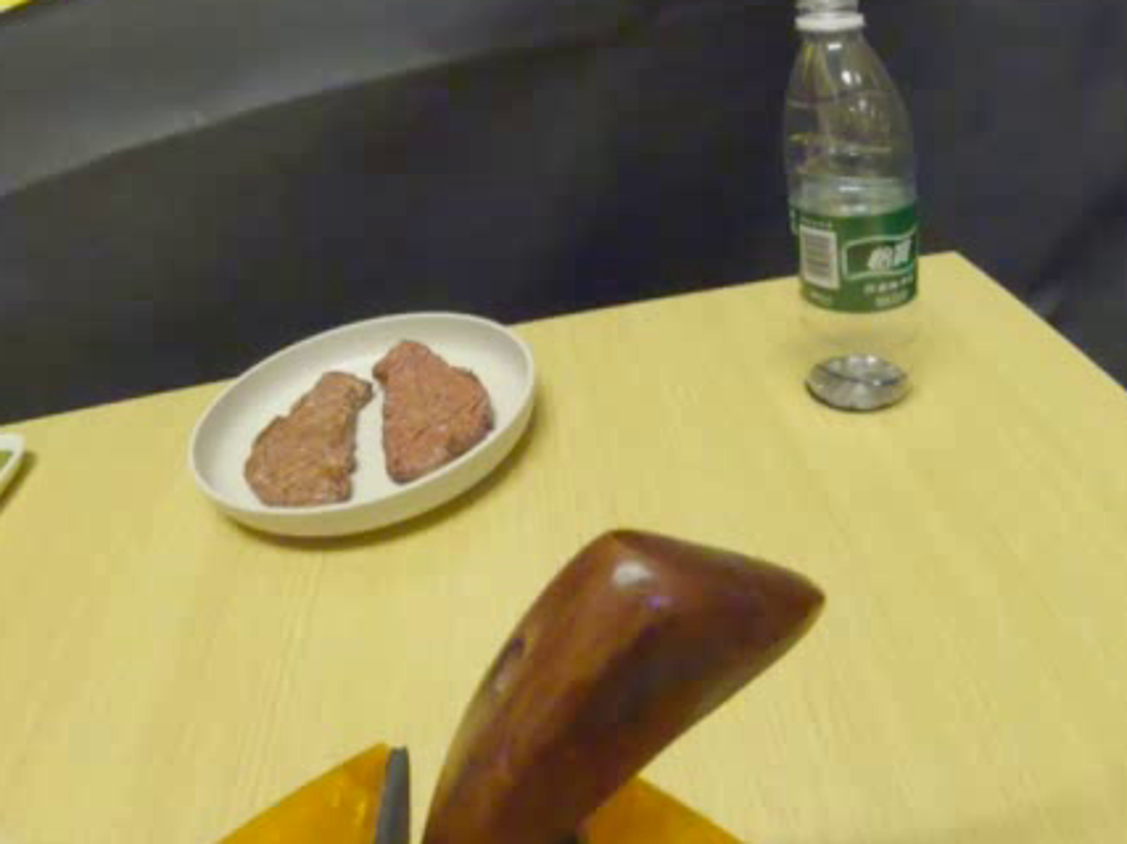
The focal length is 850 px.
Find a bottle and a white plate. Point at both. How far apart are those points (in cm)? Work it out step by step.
Bottle: pixel (853, 138), depth ≈ 31.6 cm
White plate: pixel (465, 336), depth ≈ 51.5 cm
Difference across the image ≈ 18.2 cm
Depth difference = 51.5 - 31.6 = 19.9 cm
Distance = sqrt(difference across the image^2 + depth difference^2) = sqrt(18.2^2 + 19.9^2) = 27.0 cm
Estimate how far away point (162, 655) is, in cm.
35.8
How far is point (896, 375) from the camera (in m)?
0.374
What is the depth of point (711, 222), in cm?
62.4
